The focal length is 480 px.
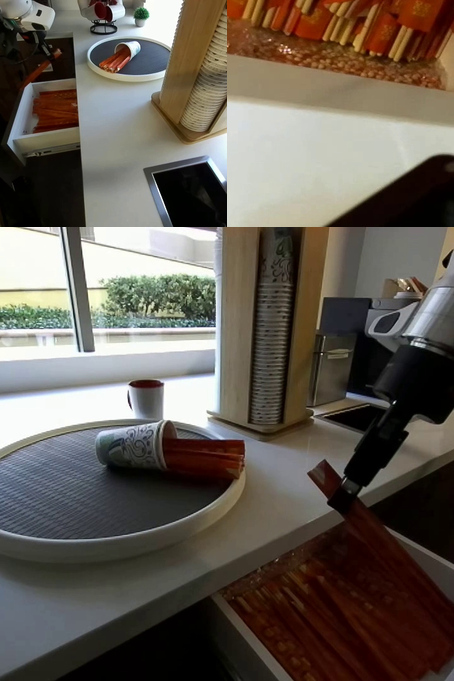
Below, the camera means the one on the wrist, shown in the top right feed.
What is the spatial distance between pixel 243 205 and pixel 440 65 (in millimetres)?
188

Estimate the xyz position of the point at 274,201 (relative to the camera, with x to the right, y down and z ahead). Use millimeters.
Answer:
(-37, 52, 306)

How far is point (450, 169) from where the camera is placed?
116 millimetres

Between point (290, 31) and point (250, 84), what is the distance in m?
0.101

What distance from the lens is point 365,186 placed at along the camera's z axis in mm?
315

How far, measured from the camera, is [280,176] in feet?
0.967

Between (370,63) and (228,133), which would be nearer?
(228,133)

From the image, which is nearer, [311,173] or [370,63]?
[311,173]

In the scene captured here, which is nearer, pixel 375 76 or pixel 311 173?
pixel 311 173

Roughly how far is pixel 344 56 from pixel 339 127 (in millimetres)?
102

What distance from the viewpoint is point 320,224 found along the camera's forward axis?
32.7cm

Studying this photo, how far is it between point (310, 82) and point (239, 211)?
0.086 metres

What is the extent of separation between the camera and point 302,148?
0.940ft

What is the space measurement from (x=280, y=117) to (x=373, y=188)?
84 millimetres

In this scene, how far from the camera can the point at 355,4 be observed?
0.347 m

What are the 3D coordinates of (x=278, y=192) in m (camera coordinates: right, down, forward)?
(-0.035, 0.046, 0.302)

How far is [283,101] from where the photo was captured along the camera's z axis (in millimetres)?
272

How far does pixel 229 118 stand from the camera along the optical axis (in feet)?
0.870

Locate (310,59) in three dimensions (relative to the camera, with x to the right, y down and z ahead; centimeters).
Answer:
(-2.1, -3.9, 35.4)

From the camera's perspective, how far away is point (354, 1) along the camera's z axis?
13.60 inches
